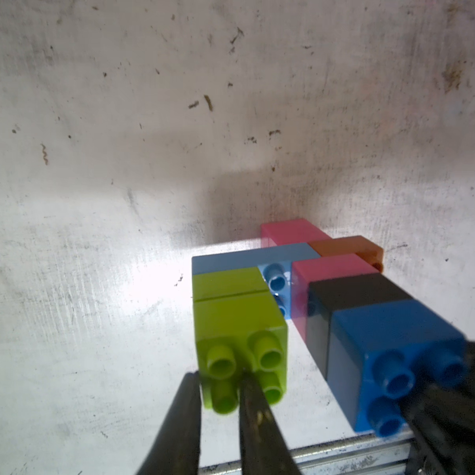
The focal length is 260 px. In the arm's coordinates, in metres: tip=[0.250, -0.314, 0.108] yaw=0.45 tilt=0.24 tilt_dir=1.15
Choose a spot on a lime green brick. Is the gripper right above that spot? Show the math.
Lime green brick: pixel (240, 281)
Going straight down, the gripper lands at: (219, 386)
Error right in the image ~ 0.014 m
Error up in the image ~ 0.026 m
Image right, in the arm's axes = (cos(yaw), sin(yaw)) = (cos(0.45), sin(0.45)) = (0.900, 0.435)
Image up, in the arm's axes = (-sin(yaw), cos(yaw)) = (-0.435, 0.900)
Move = error right * image right + error up * image up = 0.014 * (0.900, 0.435) + 0.026 * (-0.435, 0.900) = (0.001, 0.029) m
New position = tip + move = (0.250, -0.314) + (0.001, 0.029) = (0.251, -0.285) m
Length of the move = sqrt(0.001**2 + 0.029**2) = 0.029 m
Lined up (within 0.02 m)? 0.029 >= 0.02, so no
